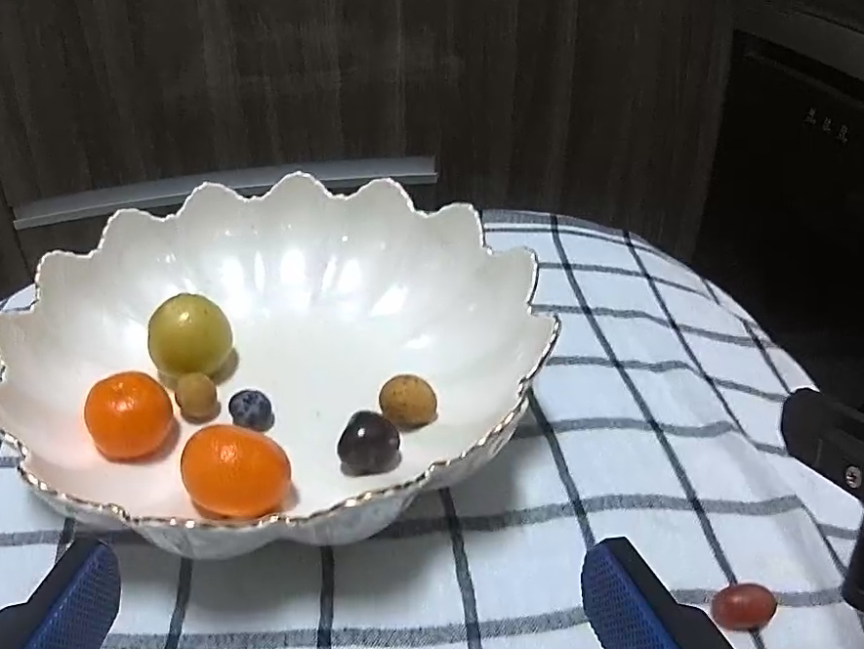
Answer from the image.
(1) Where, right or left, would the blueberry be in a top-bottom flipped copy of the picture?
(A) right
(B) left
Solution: B
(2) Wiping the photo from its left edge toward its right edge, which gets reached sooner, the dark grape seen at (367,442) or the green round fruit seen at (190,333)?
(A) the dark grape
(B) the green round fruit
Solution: B
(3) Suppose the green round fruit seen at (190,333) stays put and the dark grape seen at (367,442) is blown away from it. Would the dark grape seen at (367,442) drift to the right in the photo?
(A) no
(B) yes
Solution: B
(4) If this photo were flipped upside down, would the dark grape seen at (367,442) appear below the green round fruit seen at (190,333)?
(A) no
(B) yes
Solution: A
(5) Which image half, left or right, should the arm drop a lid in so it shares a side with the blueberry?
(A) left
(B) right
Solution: A
